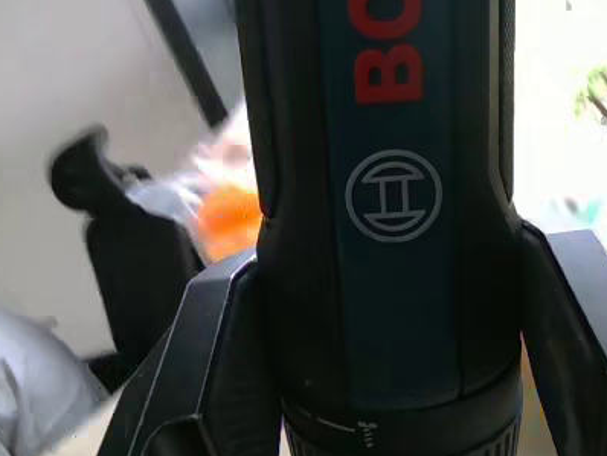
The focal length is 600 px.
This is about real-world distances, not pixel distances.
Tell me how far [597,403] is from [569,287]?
13 mm

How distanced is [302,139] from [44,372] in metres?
1.048

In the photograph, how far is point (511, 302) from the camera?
0.264 feet

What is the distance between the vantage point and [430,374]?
0.079 meters

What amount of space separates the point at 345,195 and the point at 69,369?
3.488ft

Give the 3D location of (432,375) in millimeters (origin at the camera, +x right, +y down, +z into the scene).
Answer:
(17, 20, 79)

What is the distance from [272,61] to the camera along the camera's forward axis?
0.228ft

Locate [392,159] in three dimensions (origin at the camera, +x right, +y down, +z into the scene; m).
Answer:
(0.011, -0.008, 0.069)

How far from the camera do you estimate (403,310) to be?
76mm

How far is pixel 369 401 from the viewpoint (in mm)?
81

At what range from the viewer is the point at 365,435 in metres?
0.084

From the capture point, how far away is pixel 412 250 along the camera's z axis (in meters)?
0.074

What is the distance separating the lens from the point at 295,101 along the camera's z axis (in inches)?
2.72

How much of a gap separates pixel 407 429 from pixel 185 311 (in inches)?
1.36

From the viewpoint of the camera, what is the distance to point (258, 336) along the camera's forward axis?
8.3cm

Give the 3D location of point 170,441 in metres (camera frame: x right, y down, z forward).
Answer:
(-0.013, 0.022, 0.062)
